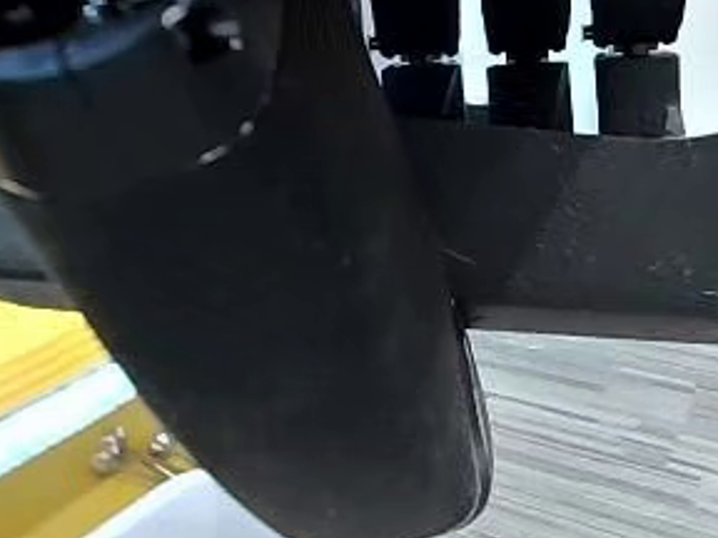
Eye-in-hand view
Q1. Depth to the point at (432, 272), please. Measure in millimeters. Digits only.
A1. 97

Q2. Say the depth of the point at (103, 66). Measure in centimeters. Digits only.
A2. 6.6

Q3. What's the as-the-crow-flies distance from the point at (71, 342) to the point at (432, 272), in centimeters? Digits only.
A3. 64.6

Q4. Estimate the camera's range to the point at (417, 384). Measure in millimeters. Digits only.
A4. 101

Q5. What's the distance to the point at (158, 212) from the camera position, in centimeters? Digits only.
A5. 7.7

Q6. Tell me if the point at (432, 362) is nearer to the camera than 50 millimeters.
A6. No

